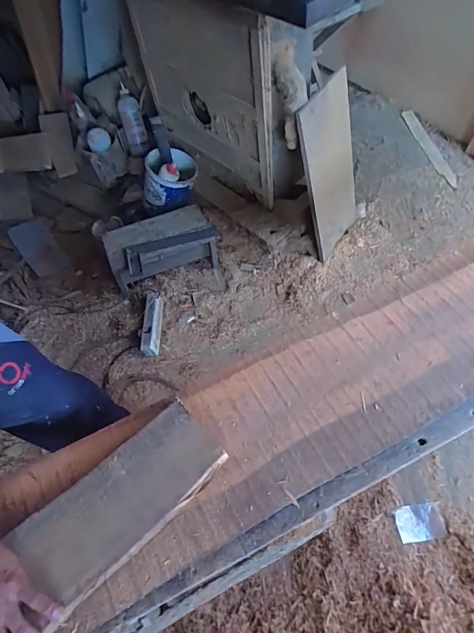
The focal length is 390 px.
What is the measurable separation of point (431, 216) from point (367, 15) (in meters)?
1.257

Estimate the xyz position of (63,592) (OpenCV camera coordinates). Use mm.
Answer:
(-226, 359, 502)

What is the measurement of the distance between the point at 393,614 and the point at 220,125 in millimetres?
1435

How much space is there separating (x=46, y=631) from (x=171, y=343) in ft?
2.932

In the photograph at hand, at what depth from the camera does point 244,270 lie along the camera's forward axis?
4.799 ft

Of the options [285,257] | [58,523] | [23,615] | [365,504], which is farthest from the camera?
[285,257]

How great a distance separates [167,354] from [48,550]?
0.792 metres

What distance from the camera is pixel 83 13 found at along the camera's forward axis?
1.713 m

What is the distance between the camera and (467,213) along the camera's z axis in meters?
1.524

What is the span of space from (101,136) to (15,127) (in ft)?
3.394

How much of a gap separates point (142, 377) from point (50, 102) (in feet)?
6.781

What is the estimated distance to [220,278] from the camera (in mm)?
1468

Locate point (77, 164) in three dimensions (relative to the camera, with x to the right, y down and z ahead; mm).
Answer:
(-792, -752, 1913)

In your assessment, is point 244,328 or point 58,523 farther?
point 244,328

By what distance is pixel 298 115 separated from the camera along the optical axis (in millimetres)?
1046

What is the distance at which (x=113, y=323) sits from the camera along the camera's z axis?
1.378m

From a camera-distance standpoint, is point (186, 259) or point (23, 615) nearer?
point (23, 615)

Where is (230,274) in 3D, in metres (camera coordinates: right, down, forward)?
(-0.026, -0.160, 1.465)

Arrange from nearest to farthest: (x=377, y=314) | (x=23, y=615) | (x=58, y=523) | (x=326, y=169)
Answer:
1. (x=23, y=615)
2. (x=58, y=523)
3. (x=377, y=314)
4. (x=326, y=169)

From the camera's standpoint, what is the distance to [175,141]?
157.8cm

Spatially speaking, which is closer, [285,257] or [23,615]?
[23,615]

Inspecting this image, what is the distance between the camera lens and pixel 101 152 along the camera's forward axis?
65.74 inches

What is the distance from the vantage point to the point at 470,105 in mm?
1652
